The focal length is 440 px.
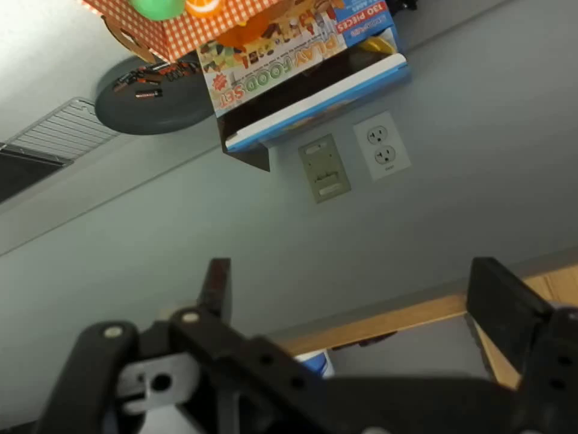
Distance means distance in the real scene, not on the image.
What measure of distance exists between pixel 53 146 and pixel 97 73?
258 millimetres

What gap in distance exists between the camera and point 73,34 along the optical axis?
24.40 inches

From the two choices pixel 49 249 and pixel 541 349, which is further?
pixel 49 249

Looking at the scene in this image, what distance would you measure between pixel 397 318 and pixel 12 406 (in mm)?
1073

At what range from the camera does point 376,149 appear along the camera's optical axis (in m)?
0.785

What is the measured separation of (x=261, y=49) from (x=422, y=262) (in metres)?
0.425

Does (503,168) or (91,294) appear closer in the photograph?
(503,168)

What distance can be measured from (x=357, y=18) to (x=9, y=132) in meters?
0.648

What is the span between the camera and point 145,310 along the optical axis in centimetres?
93.3

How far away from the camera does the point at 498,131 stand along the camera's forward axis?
0.723 m

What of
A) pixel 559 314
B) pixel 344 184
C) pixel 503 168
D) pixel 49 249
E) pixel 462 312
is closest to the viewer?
pixel 559 314

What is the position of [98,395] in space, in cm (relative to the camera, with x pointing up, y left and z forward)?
(-3.5, 3.8, 8.5)

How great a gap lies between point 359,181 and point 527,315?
67.2cm

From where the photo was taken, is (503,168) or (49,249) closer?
(503,168)

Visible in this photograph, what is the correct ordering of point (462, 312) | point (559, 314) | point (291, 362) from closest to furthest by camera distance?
point (291, 362) < point (559, 314) < point (462, 312)

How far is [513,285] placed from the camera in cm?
13.7

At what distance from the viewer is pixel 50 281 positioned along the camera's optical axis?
3.377ft

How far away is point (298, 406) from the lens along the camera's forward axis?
7.9cm

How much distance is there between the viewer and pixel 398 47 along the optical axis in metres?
0.587

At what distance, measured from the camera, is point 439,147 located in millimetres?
752

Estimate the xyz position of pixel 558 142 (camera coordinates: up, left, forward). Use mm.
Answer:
(112, -405, 695)

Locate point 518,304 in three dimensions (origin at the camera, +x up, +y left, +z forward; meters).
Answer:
(-0.025, -0.066, 0.132)

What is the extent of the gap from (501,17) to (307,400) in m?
0.811
